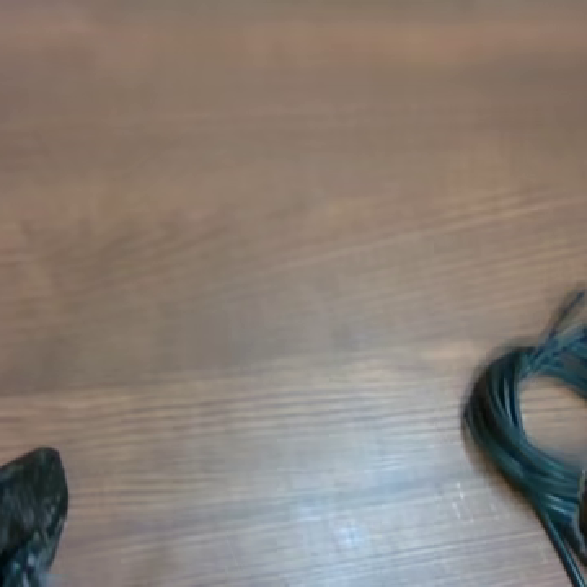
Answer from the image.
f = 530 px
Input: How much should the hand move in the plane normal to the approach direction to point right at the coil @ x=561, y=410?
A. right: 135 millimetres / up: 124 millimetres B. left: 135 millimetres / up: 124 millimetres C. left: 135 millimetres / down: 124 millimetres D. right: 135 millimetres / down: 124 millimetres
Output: D
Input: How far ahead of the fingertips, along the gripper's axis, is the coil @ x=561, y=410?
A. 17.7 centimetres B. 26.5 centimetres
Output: A
